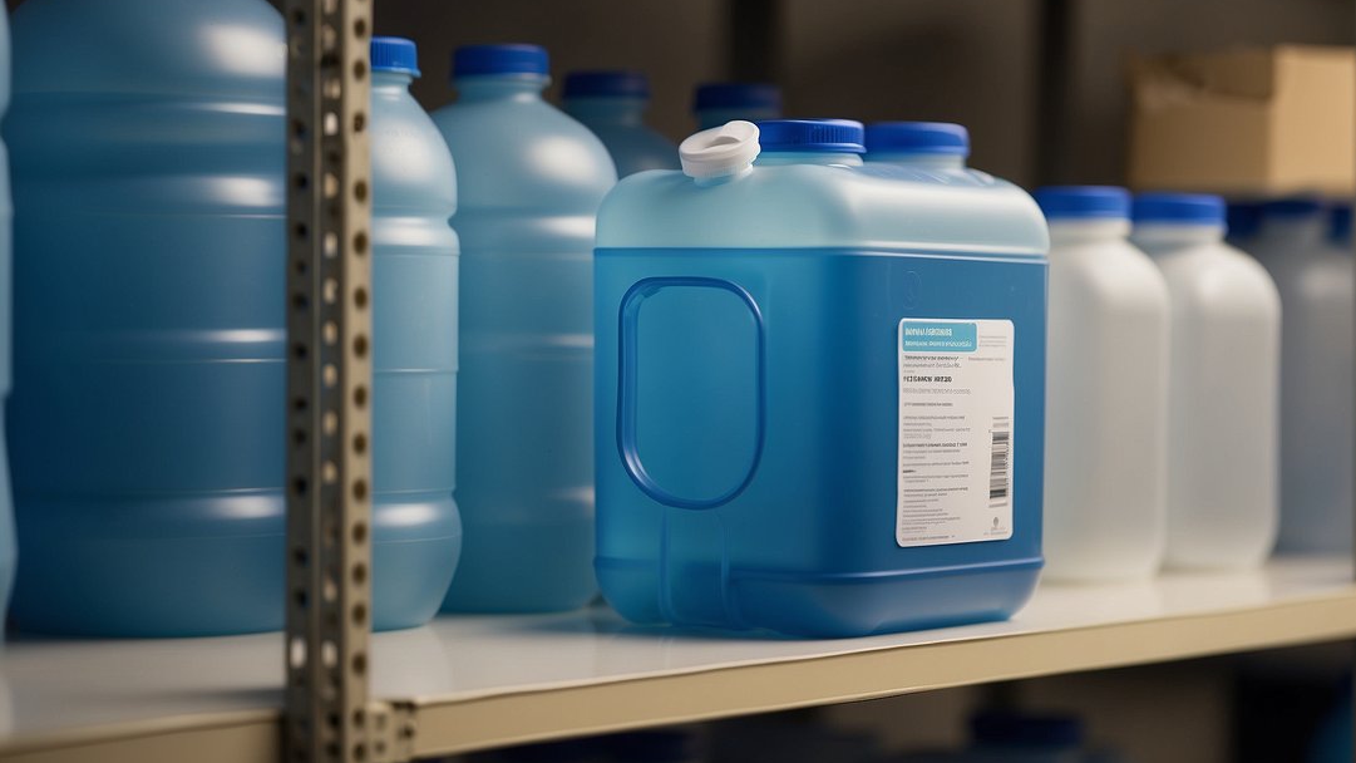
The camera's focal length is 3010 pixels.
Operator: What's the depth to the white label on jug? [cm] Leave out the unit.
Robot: 171
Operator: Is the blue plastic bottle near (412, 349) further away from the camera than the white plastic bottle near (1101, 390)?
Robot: Nope.
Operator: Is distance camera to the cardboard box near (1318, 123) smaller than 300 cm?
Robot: Yep.
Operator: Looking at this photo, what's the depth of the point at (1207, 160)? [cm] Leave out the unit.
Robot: 223
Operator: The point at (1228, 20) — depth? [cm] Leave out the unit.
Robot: 275
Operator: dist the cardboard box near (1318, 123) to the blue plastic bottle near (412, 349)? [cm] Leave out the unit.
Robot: 82
